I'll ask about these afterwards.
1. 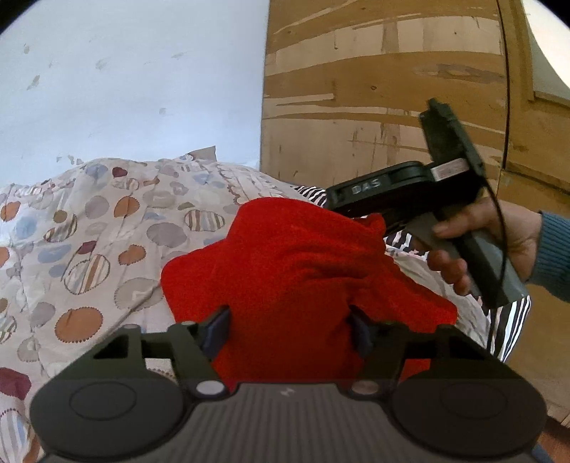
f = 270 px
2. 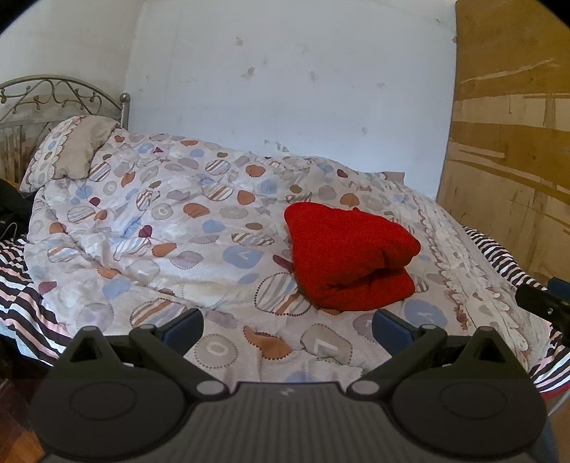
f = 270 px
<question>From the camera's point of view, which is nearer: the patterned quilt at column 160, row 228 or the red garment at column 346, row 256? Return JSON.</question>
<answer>{"value": "red garment"}</answer>
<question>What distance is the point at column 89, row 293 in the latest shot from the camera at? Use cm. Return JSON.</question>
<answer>{"value_cm": 31.7}</answer>
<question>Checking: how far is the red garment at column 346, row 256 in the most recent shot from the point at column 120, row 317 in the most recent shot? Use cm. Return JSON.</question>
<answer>{"value_cm": 31.2}</answer>
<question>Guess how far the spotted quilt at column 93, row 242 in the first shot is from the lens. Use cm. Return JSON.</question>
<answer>{"value_cm": 35.5}</answer>
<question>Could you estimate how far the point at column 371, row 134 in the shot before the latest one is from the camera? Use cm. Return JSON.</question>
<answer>{"value_cm": 88.8}</answer>
